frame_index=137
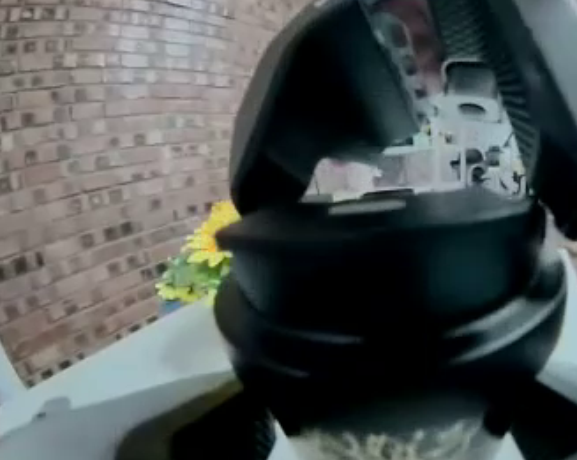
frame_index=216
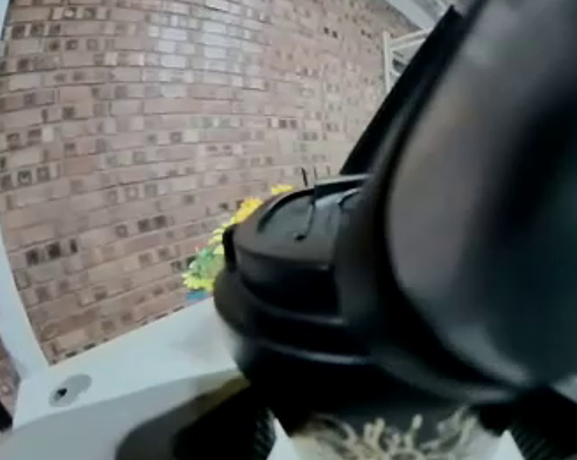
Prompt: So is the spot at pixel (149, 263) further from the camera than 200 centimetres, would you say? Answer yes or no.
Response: no

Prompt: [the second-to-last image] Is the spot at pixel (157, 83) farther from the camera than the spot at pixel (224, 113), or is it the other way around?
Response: the spot at pixel (224, 113)

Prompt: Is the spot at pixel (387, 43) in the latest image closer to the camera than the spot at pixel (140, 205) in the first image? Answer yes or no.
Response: no

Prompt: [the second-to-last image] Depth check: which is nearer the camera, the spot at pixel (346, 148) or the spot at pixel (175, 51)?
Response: the spot at pixel (346, 148)

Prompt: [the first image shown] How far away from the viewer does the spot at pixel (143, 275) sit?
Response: approx. 99.8 centimetres

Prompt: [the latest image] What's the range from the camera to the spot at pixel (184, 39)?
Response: approx. 95.6 centimetres

